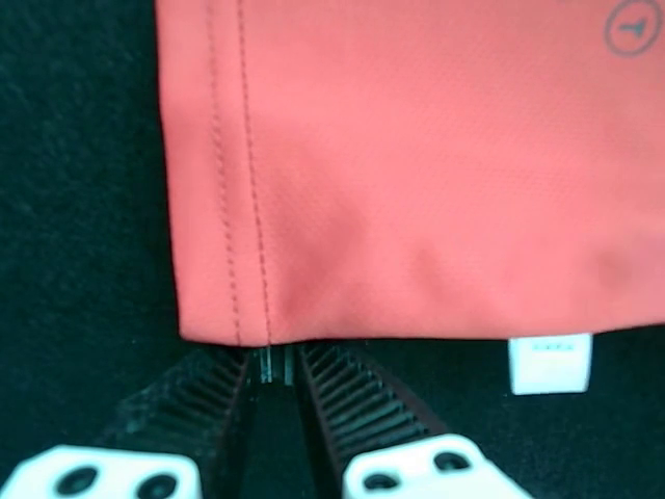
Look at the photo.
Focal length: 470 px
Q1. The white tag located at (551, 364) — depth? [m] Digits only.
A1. 0.123

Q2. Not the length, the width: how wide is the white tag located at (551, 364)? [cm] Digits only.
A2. 2.1

